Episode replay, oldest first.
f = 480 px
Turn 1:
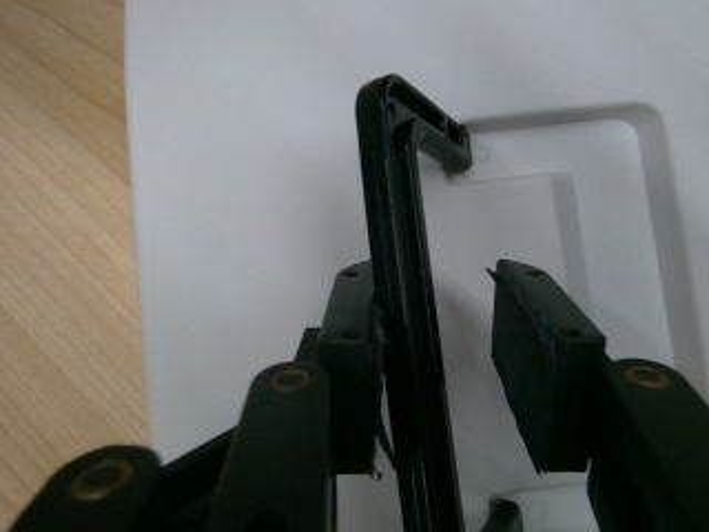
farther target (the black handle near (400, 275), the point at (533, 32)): The point at (533, 32).
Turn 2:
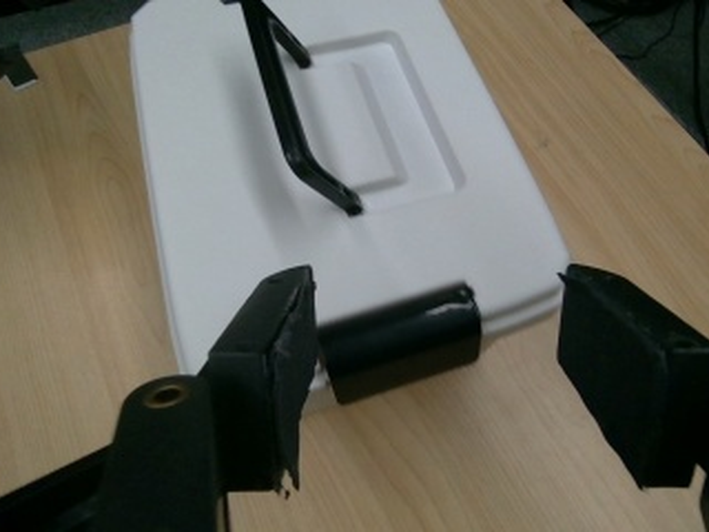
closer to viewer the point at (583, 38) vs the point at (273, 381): The point at (273, 381).
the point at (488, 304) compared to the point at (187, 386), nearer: The point at (187, 386).
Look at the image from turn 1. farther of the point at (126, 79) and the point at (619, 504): The point at (126, 79).
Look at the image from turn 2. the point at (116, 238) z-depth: 38.7 centimeters.
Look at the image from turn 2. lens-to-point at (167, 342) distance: 35.1 centimeters.
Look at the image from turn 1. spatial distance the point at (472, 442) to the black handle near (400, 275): 5.4 centimeters.
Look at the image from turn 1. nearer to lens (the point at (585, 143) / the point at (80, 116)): The point at (585, 143).
